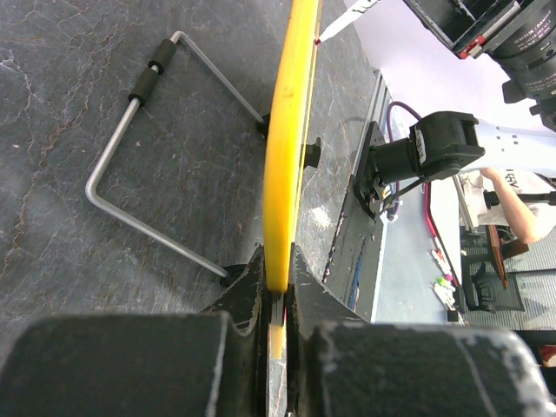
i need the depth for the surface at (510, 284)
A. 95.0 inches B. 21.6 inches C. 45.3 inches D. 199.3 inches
A. 95.0 inches
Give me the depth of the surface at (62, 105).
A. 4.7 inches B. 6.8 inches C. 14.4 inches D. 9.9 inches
B. 6.8 inches
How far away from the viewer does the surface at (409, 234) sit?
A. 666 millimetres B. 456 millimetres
A. 666 millimetres
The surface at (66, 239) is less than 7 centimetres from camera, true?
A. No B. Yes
A. No
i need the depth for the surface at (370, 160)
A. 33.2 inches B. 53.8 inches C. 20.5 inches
C. 20.5 inches
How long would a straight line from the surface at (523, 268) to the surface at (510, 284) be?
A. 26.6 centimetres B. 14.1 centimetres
B. 14.1 centimetres
